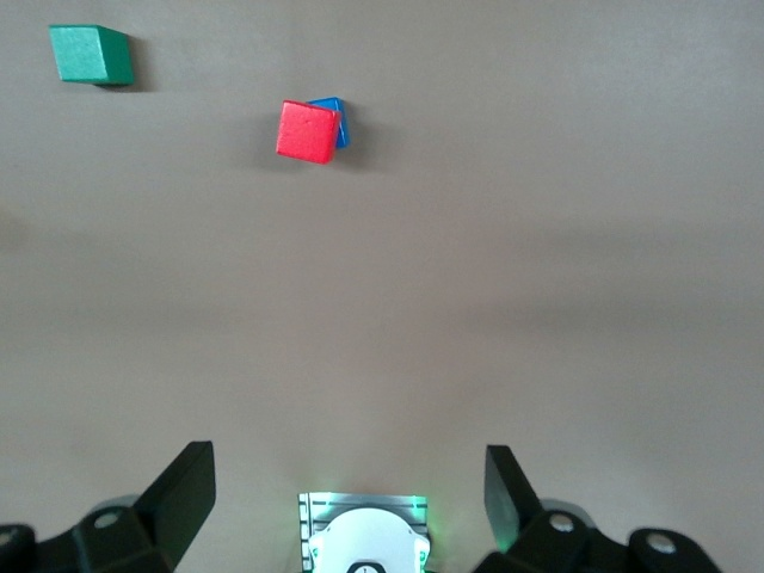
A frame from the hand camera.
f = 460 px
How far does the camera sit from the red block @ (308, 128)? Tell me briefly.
The z-distance from the camera to the red block @ (308, 128) is 42.8 cm.
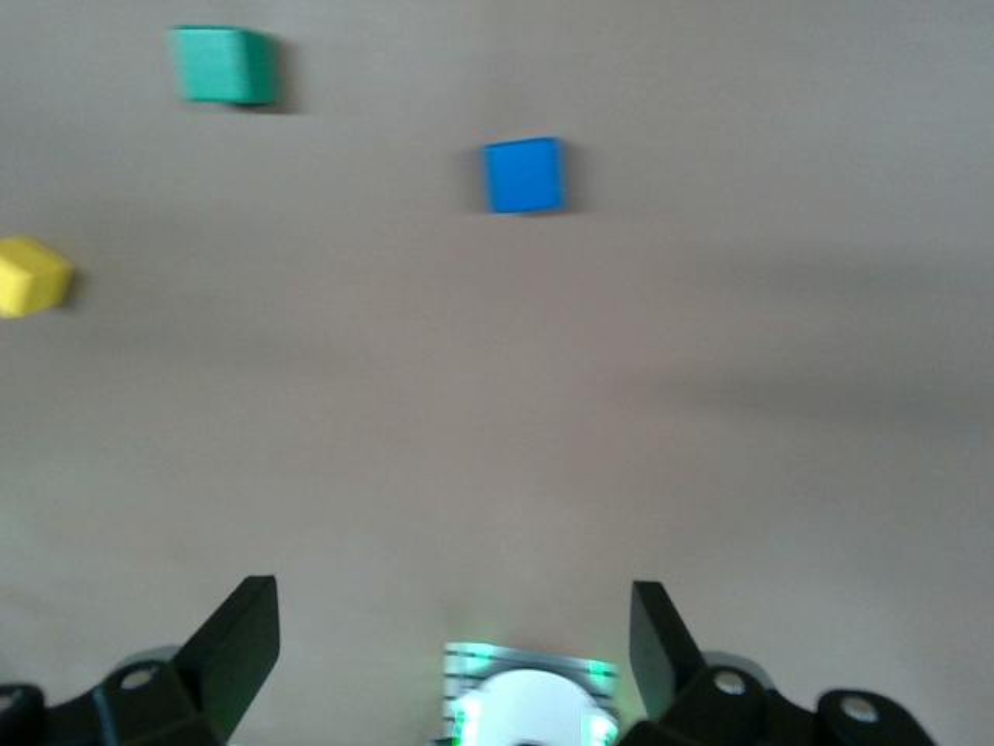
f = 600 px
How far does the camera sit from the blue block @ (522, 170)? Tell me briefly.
The z-distance from the camera to the blue block @ (522, 170) is 43.6 cm.
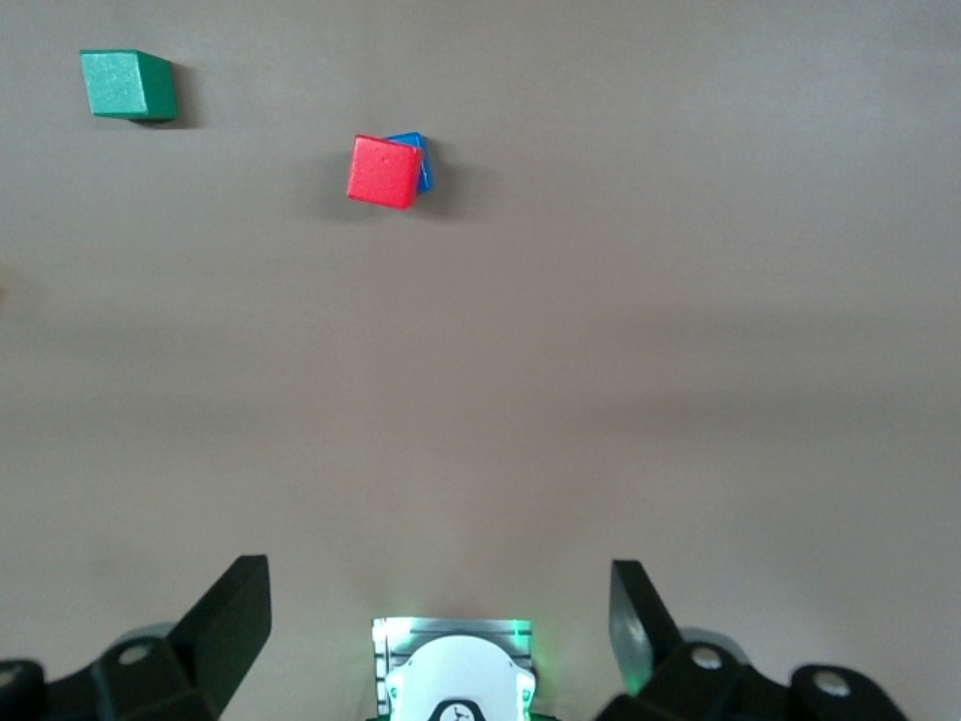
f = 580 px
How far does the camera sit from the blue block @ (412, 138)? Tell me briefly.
The z-distance from the camera to the blue block @ (412, 138) is 49.7 cm.
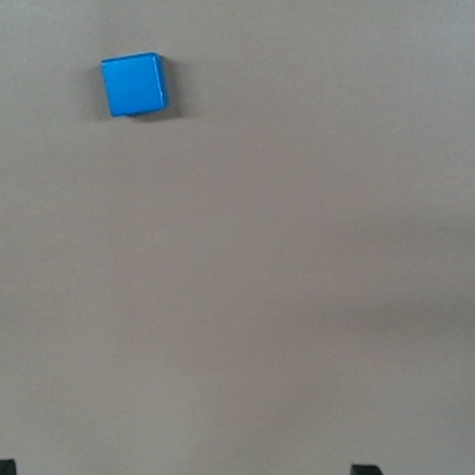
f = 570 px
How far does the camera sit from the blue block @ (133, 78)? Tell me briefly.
The z-distance from the camera to the blue block @ (133, 78) is 50.4 cm.
